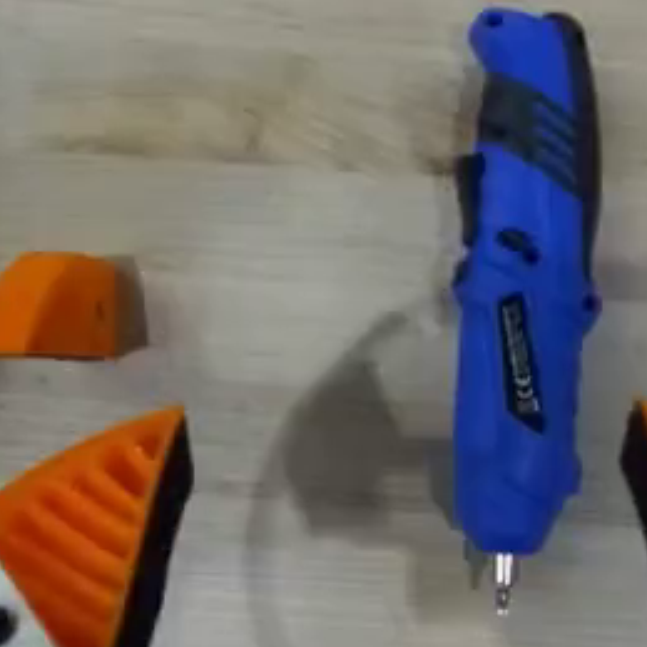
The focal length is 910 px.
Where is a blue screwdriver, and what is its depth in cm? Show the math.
Location: (528, 167)
Opposite edges: (525, 556), (530, 16)
Size in the image = √((530 - 525)² + (556 - 16)²) = 540 px
True size ≈ 19.8 cm
Depth = focal length × true size / size in the image = 910 × 19.8 / 540 = 33.4 cm
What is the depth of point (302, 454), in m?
0.373
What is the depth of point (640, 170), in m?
0.367
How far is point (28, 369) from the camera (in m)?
0.375
